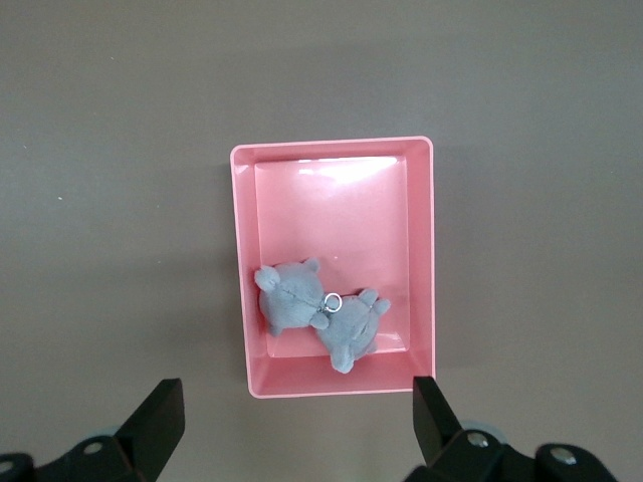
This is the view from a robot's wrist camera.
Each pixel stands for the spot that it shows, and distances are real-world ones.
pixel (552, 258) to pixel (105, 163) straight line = 67.0 centimeters
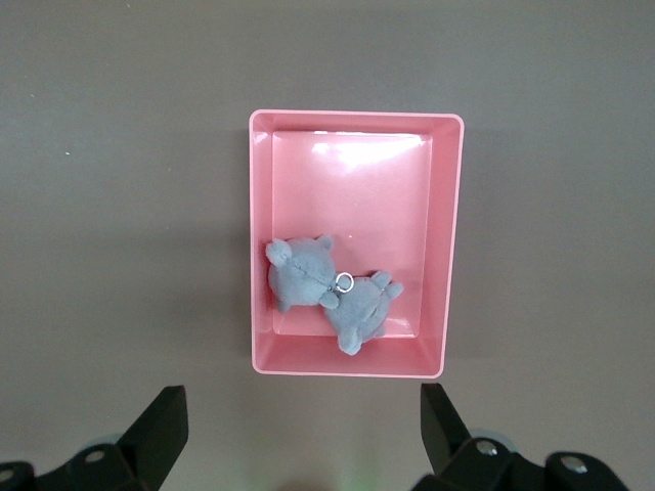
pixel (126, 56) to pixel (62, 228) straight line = 26.0 centimeters
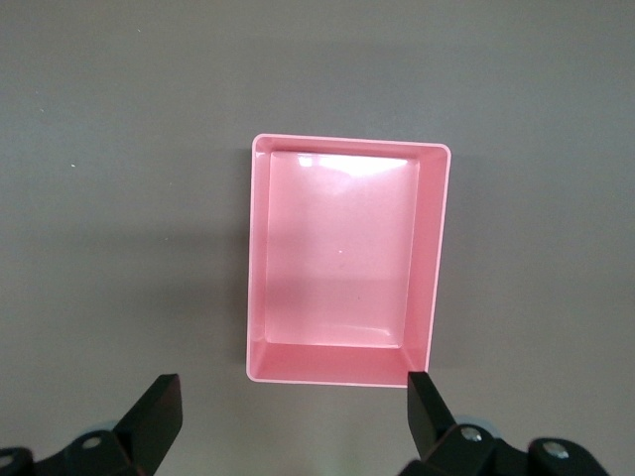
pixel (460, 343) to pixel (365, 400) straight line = 17.7 centimeters
